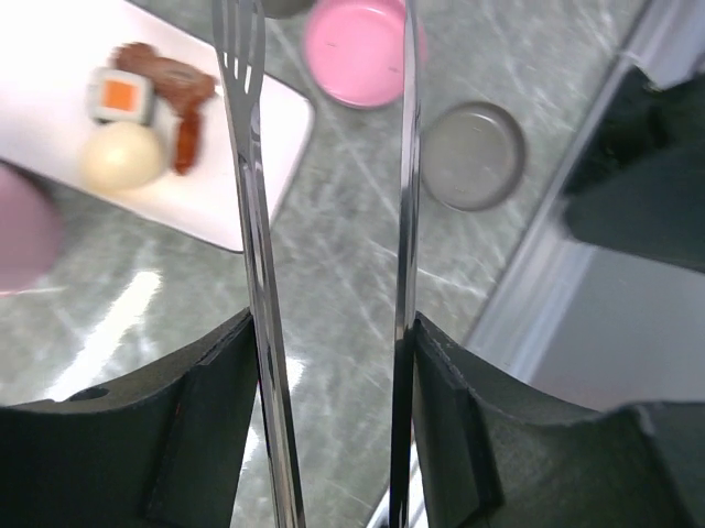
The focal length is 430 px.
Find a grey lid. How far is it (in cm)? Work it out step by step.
Location: (474, 154)
Opposite edges: (473, 101), (473, 210)
Size in pixels = 210 - 101 = 109 px
True size: about 11.2 cm
Depth = focal length * true size / size in pixels = 430 * 11.2 / 109 = 44.2 cm
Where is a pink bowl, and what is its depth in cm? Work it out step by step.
Location: (365, 48)
Opposite edges: (303, 54), (403, 54)
Size in pixels = 403 - 303 = 100 px
True size: about 10.0 cm
Depth = focal length * true size / size in pixels = 430 * 10.0 / 100 = 43.0 cm
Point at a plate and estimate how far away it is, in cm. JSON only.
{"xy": [216, 189], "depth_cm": 37.1}
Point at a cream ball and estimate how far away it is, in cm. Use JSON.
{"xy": [117, 154], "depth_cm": 31.3}
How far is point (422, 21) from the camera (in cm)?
45.0
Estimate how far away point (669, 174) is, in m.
0.155
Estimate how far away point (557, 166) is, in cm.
50.1
